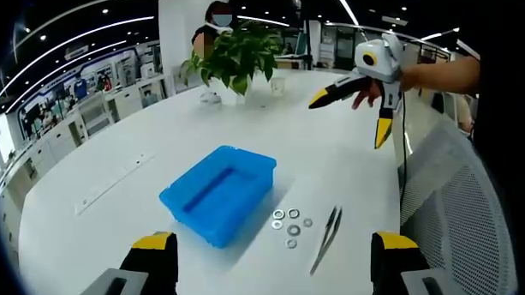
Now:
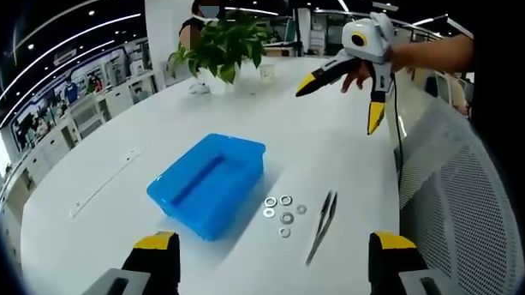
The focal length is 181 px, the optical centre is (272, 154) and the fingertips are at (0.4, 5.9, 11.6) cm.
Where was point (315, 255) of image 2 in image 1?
[319, 266]
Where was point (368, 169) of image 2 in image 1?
[374, 184]
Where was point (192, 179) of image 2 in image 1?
[203, 188]
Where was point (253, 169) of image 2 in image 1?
[264, 182]
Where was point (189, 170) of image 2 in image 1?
[201, 179]
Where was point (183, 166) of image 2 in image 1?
[196, 175]
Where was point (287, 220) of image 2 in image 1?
[294, 232]
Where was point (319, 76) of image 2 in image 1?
[331, 92]
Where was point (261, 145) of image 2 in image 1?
[272, 160]
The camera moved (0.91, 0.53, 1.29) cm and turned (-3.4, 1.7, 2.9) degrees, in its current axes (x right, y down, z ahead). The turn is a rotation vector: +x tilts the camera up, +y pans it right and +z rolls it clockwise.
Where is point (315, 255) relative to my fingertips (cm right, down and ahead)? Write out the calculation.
Match in image 1: (319, 266)
Lens distortion: too large to triangulate
Depth by eye ≈ 18.9 cm
Right of the camera ≈ 5.1 cm
Down from the camera ≈ 12.2 cm
From the fingertips = (right, down, depth) − fingertips = (5.1, 12.2, 18.9) − (0.4, 5.9, 11.6) = (4.7, 6.3, 7.3) cm
Would the fingertips close on that exact spot? no
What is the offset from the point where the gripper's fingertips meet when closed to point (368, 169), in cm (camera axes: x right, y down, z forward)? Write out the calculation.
Match in image 1: (374, 184)
Lens distortion: too large to triangulate
Depth by eye ≈ 30.1 cm
Right of the camera ≈ 17.7 cm
Down from the camera ≈ 2.8 cm
From the fingertips = (right, down, depth) − fingertips = (17.7, 2.8, 30.1) − (0.4, 5.9, 11.6) = (17.3, -3.1, 18.5) cm
Would the fingertips close on that exact spot? no
